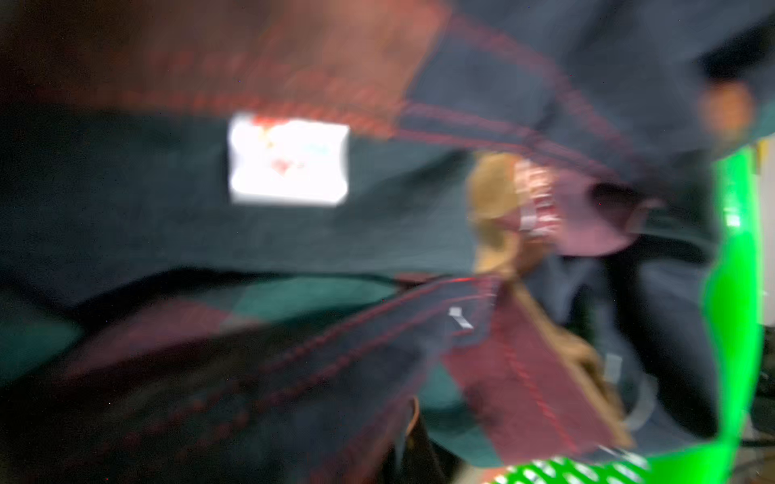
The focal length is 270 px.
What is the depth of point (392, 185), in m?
0.07
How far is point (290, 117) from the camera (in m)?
0.05
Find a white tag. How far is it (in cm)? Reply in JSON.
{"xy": [286, 155], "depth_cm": 5.4}
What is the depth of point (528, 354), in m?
0.10
